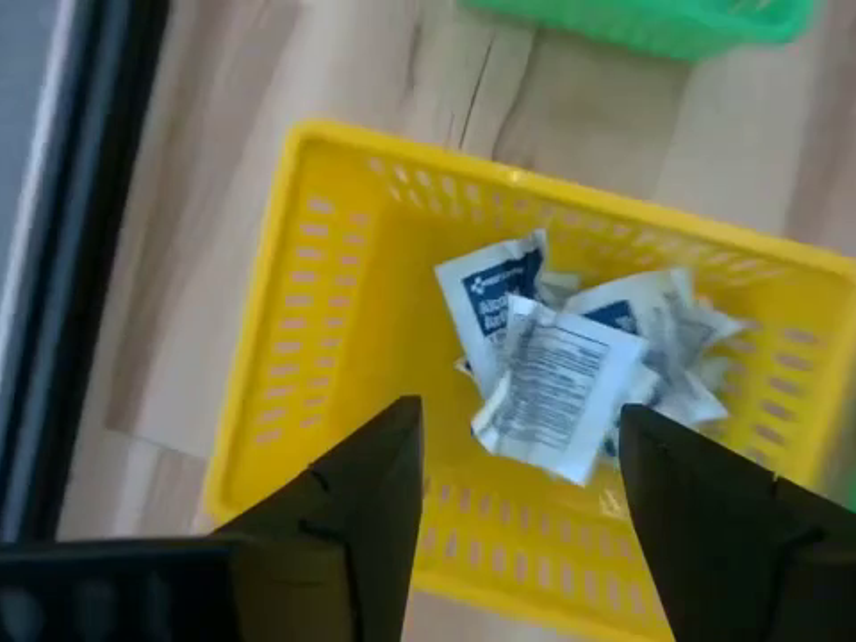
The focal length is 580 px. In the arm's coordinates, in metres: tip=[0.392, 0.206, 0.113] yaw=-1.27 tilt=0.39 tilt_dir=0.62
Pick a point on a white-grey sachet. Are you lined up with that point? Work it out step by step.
White-grey sachet: pixel (559, 386)
Spot straight below the gripper: (537, 393)
Gap right in the picture ≈ 0.006 m
Gap up in the picture ≈ 0.002 m
Picture right, in the arm's axes = (cos(yaw), sin(yaw)) = (cos(-1.27), sin(-1.27)) = (0.296, -0.955)
Picture up, in the arm's axes = (-sin(yaw), cos(yaw)) = (0.955, 0.296)
Move = gap right × picture right + gap up × picture up = 0.006 × (0.296, -0.955) + 0.002 × (0.955, 0.296) = (0.004, -0.005) m
New position = tip + move = (0.392, 0.206) + (0.004, -0.005) = (0.396, 0.201) m
Distance to move = √(0.004² + (-0.005)²) = 0.006 m
Lined up (within 0.02 m)? 0.006 < 0.02, so yes
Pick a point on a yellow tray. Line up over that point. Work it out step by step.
Yellow tray: pixel (302, 357)
Spot straight below the gripper: (537, 393)
Gap right in the picture ≈ -0.073 m
Gap up in the picture ≈ 0.011 m
Picture right, in the arm's axes = (cos(yaw), sin(yaw)) = (cos(-1.27), sin(-1.27)) = (0.296, -0.955)
Picture up, in the arm's axes = (-sin(yaw), cos(yaw)) = (0.955, 0.296)
Move = gap right × picture right + gap up × picture up = -0.073 × (0.296, -0.955) + 0.011 × (0.955, 0.296) = (-0.011, 0.073) m
New position = tip + move = (0.392, 0.206) + (-0.011, 0.073) = (0.381, 0.279) m
Distance to move = √((-0.011)² + 0.073²) = 0.074 m
Lined up before the move (within 0.02 m)? 0.074 ≥ 0.02, so no
